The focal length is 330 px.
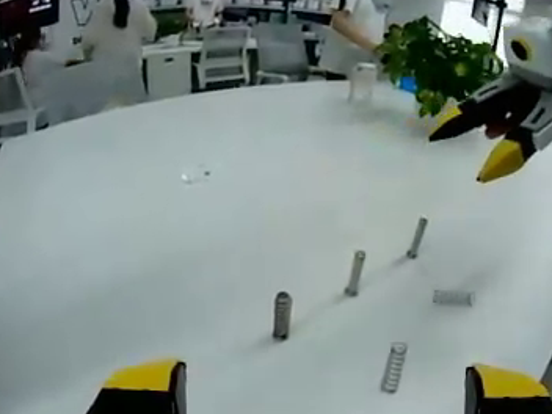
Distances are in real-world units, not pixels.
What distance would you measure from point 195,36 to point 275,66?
5.802 feet

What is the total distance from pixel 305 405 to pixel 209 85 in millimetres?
3076

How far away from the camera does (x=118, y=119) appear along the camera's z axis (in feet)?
2.88

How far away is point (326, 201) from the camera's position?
52.2 cm

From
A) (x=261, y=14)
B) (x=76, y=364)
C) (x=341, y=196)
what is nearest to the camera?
(x=76, y=364)

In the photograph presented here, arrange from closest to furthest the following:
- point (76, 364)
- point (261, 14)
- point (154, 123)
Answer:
point (76, 364)
point (154, 123)
point (261, 14)

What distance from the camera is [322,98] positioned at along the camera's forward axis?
1.12m

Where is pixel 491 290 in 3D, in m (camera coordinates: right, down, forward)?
(0.272, 0.108, 0.348)

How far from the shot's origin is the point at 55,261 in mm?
379

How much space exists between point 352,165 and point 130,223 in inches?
16.67

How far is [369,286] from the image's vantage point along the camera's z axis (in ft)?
1.20

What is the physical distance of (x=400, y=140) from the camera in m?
0.79

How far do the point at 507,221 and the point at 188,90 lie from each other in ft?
9.47

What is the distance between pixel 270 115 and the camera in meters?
0.90

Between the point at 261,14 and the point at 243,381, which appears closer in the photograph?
the point at 243,381

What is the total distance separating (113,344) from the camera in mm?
285

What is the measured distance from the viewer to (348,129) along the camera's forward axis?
0.84 metres

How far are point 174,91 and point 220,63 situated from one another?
0.50 m

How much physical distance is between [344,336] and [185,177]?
0.40 m

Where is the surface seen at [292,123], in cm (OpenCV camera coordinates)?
(3.9, -22.1, 85.6)

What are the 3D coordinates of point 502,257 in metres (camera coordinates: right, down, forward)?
(0.333, 0.075, 0.404)

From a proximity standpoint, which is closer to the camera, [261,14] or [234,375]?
[234,375]

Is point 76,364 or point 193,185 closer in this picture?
point 76,364
